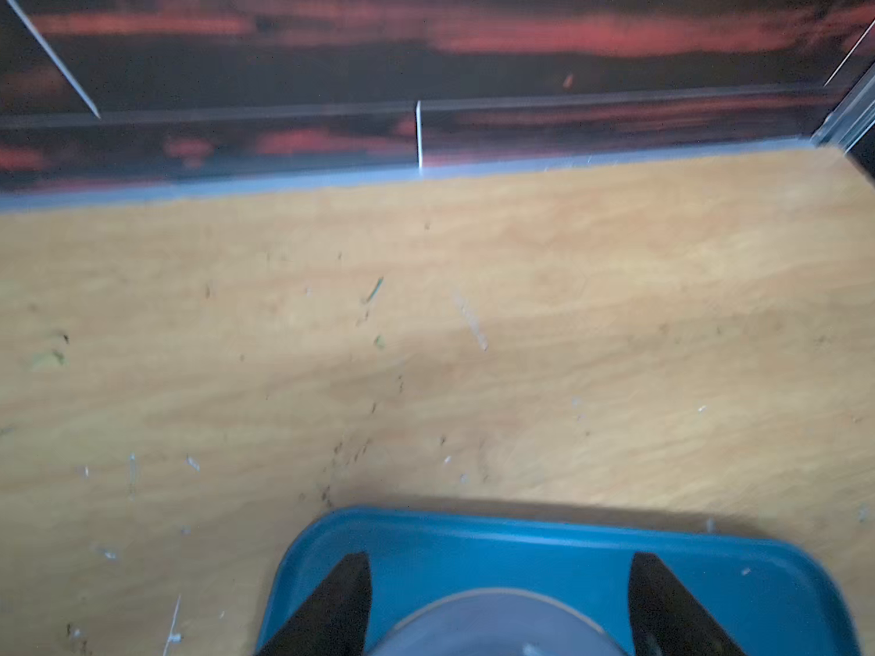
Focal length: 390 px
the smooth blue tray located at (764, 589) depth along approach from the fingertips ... 3.1 in.
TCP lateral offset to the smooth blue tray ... Right 6.0 in.
